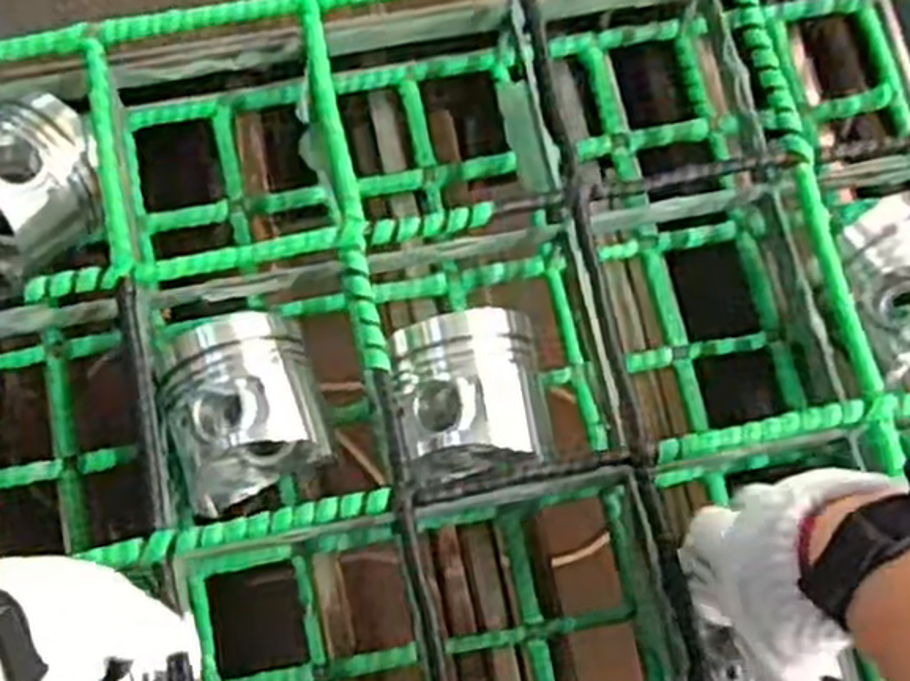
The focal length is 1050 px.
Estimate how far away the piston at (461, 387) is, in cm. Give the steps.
Edge pixels: (452, 311), (484, 481)
Physical span ≈ 10.2 cm
Span in the image = sqrt((484 - 452)^2 + (481 - 311)^2) = 173 px
Depth = focal length * physical span / span in the image = 1050 * 10.2 / 173 = 61.9 cm
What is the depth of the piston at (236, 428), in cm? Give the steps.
Edge pixels: (201, 318), (256, 496)
Physical span ≈ 10.8 cm
Span in the image = sqrt((256 - 201)^2 + (496 - 318)^2) = 186 px
Depth = focal length * physical span / span in the image = 1050 * 10.8 / 186 = 61.0 cm
